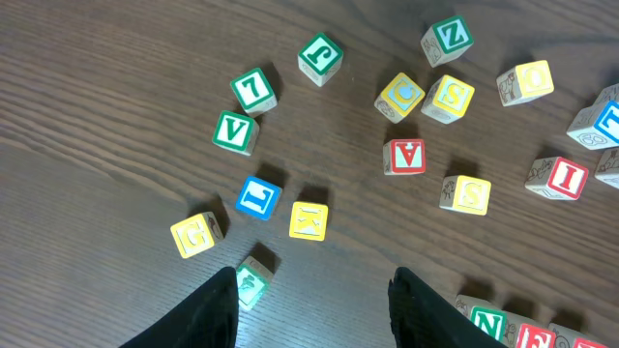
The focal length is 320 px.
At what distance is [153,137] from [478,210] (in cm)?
30.3

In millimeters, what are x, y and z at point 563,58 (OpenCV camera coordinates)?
(249, -115, 307)

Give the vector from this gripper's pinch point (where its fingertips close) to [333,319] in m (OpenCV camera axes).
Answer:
(0.021, 0.101, 0.196)

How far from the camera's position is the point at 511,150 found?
30.2 cm

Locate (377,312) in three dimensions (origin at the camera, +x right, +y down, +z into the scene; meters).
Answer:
(0.061, 0.129, 0.291)

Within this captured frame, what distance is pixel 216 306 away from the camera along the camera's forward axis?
0.075 meters

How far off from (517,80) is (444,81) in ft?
0.218

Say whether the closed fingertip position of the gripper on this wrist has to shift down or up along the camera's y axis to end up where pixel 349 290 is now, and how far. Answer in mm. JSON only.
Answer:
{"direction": "down", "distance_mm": 74}

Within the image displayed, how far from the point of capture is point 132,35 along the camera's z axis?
30.6 cm

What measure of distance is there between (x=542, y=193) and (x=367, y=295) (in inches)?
7.48

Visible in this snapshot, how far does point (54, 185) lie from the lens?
0.296 metres

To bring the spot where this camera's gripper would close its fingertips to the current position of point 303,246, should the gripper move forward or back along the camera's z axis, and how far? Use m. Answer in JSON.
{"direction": "forward", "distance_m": 0.199}

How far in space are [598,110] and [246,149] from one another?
1.035 ft

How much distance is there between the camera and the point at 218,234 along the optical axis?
0.929 ft

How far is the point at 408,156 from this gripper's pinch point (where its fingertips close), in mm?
200

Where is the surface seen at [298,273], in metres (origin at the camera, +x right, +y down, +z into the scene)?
(-0.013, 0.092, 0.293)

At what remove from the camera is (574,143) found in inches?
11.91

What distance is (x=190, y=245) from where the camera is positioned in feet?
0.866

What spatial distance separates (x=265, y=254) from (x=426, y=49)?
0.249 metres

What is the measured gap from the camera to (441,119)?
296 millimetres

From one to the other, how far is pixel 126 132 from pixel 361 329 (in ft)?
0.951

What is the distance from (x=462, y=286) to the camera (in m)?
0.293
